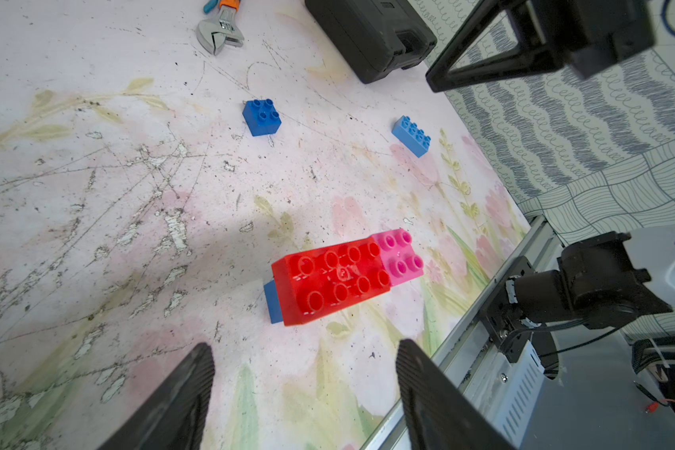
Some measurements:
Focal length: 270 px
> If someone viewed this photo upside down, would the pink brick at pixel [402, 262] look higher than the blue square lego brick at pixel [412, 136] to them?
Yes.
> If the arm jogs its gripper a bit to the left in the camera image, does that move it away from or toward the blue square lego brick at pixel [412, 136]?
Away from.
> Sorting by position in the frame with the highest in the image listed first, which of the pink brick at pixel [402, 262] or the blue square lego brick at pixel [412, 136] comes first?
The blue square lego brick.
